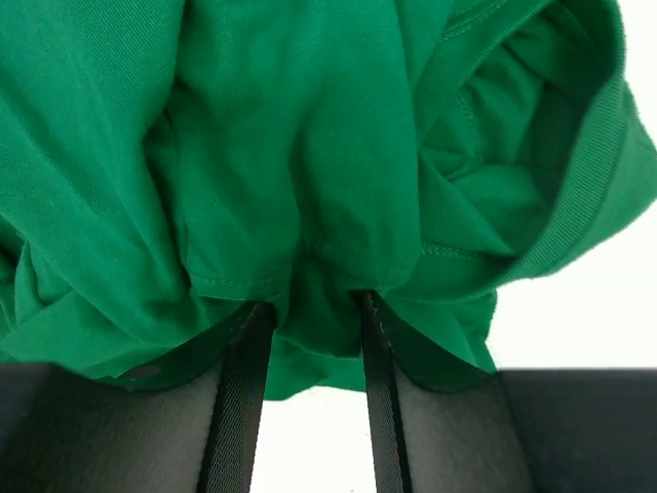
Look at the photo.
(1) Tell me if the spot at (527,32) is nearer to the camera than 10 cm.
Solution: No.
(2) Check if the spot at (397,350) is closer to camera than the spot at (556,258).
Solution: Yes.
(3) Looking at this photo, what's the depth of the spot at (277,466) (centimetres)?
Solution: 22.1
(4) depth from camera for the spot at (224,269)
In centimetres, please.
Solution: 12.5
(5) How far does the camera sit from the spot at (318,237) (centimetres)?
Solution: 12.9
(6) Camera-to-spot at (299,183) range (centimetres)?
Solution: 12.1
